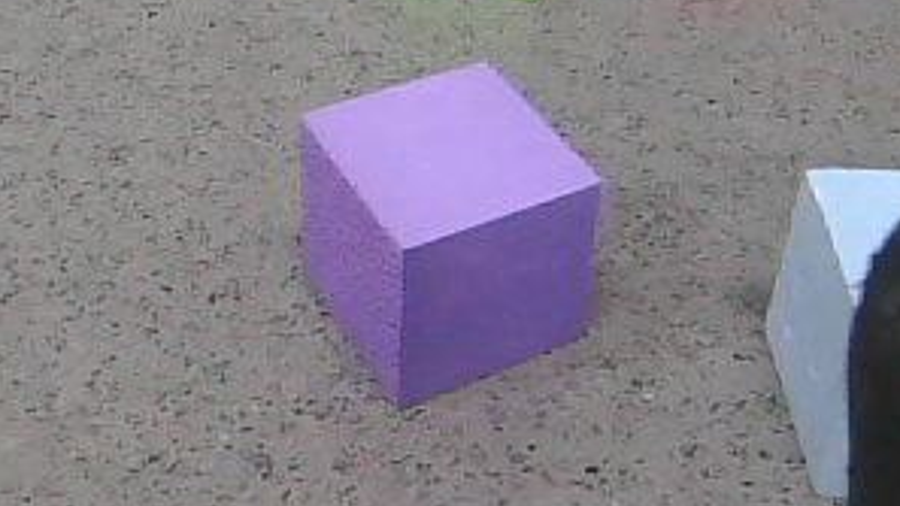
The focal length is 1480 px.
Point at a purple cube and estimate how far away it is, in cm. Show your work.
Location: (450, 207)
Opposite edges: (400, 87), (508, 363)
Size in pixels = √((508 - 400)² + (363 - 87)²) = 296 px
Real size ≈ 8.2 cm
Depth = focal length × real size / size in pixels = 1480 × 8.2 / 296 = 41.0 cm
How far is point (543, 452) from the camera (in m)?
0.390
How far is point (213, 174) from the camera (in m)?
0.477
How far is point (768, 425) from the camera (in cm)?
40.1
